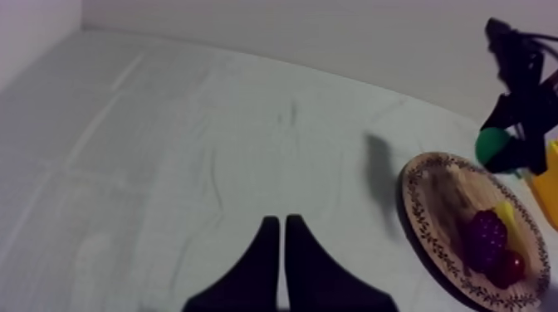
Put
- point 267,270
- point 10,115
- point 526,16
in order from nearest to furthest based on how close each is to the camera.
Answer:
point 267,270, point 10,115, point 526,16

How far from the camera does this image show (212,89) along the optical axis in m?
0.510

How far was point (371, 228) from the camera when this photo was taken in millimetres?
371

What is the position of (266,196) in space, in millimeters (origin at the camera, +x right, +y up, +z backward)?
(-15, -44, -376)

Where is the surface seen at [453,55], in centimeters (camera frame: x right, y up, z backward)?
(39.7, 23.6, -62.5)

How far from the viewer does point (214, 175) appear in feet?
1.237

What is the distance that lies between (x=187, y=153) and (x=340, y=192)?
20.1 centimetres

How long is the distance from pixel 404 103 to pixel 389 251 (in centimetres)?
40.3

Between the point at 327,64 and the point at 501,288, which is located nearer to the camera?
the point at 501,288

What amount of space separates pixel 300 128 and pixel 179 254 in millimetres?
273

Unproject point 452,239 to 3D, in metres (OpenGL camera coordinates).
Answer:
(0.229, -0.107, -0.370)

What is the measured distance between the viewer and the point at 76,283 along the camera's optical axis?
238mm

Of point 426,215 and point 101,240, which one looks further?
point 426,215

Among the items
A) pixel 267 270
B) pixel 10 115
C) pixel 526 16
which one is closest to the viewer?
pixel 267 270

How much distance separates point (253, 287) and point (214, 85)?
48.3cm

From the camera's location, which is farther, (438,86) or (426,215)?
(438,86)

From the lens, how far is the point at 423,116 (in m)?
0.629

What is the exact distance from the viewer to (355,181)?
42.7 cm

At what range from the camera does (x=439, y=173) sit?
0.467 meters

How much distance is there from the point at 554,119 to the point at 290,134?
0.373m

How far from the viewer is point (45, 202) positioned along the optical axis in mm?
285

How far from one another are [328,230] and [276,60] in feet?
1.362

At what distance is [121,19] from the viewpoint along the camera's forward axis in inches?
22.97
